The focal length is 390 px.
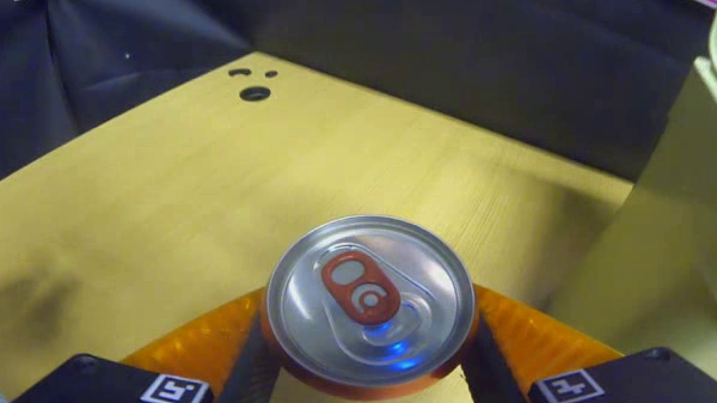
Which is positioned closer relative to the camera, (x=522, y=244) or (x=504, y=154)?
(x=522, y=244)

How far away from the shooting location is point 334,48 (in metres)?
0.575

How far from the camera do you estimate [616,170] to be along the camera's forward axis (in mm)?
471

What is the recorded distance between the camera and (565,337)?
99mm

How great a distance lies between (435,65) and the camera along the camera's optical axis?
50.1cm

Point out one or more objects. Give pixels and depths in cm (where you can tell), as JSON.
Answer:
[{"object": "desk", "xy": [160, 189], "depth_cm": 45.8}, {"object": "pop can", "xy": [372, 303]}]

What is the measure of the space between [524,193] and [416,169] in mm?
145

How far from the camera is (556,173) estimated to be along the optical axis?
0.487 meters

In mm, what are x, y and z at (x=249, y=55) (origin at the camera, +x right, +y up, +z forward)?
(-242, 350, 757)

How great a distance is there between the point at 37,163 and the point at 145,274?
37.7 cm

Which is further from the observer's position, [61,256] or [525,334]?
[61,256]

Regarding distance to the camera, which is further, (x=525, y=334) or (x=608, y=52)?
(x=608, y=52)

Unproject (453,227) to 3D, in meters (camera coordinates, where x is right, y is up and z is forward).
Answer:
(0.105, -0.036, 0.424)

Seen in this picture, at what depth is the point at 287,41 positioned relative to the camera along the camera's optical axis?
24.53 inches

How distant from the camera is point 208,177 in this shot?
1.562 ft

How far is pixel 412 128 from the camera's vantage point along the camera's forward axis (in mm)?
562

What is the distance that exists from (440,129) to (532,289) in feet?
1.012

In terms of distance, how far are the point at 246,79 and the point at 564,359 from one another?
0.716m
